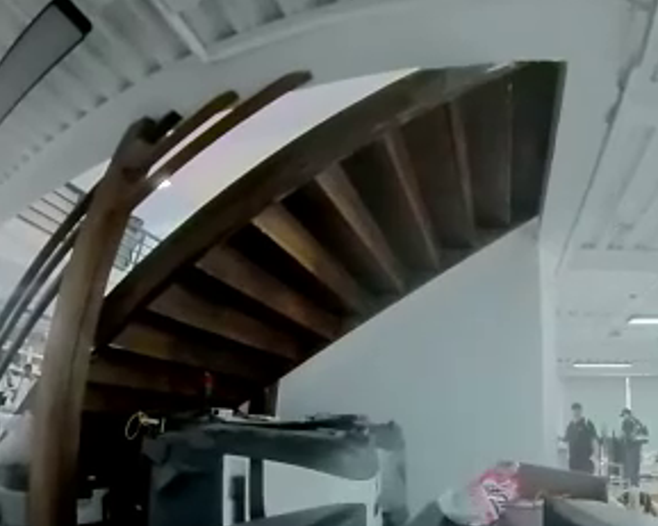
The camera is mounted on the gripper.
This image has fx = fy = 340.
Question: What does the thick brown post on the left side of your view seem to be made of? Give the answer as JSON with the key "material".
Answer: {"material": "wood"}

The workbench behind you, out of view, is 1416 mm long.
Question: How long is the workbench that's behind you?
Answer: 1416 mm

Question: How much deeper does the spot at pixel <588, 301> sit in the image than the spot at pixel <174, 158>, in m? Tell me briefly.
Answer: Estimated 1.62 meters.

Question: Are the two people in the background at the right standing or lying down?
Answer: They are standing.

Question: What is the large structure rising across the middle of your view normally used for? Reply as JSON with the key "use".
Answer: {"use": "walking up or down between floors"}

